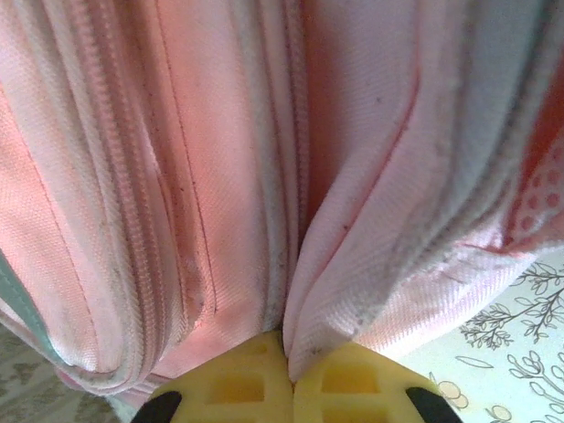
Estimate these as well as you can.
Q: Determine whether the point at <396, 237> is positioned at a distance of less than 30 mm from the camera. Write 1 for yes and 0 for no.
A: 0
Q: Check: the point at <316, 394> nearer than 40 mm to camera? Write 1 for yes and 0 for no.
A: 0
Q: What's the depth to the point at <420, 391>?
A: 60 mm
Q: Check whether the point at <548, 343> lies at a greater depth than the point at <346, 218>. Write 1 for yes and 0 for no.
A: 1
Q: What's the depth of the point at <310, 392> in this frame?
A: 61 mm
